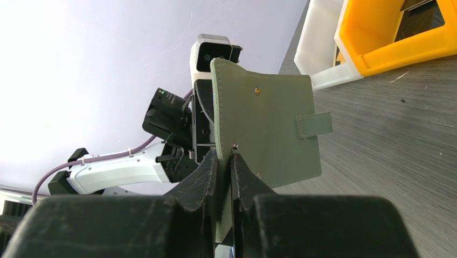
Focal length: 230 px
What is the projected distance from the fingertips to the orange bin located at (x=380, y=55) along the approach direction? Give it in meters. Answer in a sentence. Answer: The approach-axis offset between the TCP and the orange bin located at (x=380, y=55) is 0.161 meters.
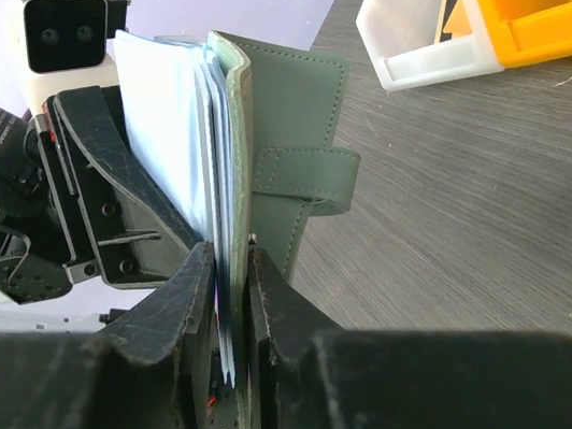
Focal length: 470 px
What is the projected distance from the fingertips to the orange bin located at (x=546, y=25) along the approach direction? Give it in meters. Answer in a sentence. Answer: The approach-axis offset between the TCP and the orange bin located at (x=546, y=25) is 0.162 meters.
